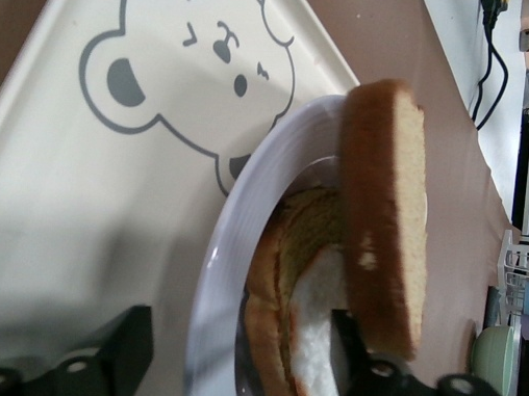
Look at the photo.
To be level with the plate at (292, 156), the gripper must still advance 0.6 in.
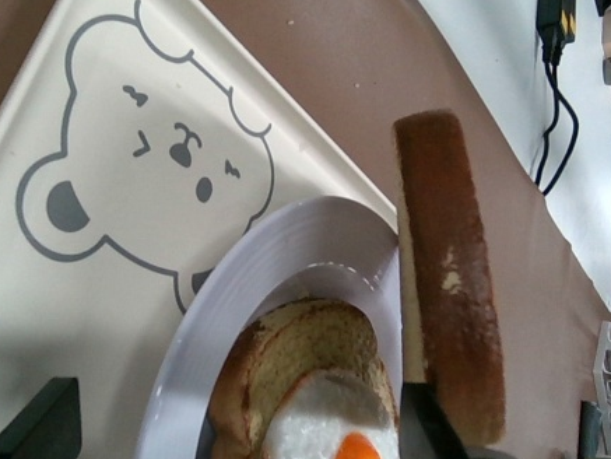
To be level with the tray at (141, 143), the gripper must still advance 1.8 in.
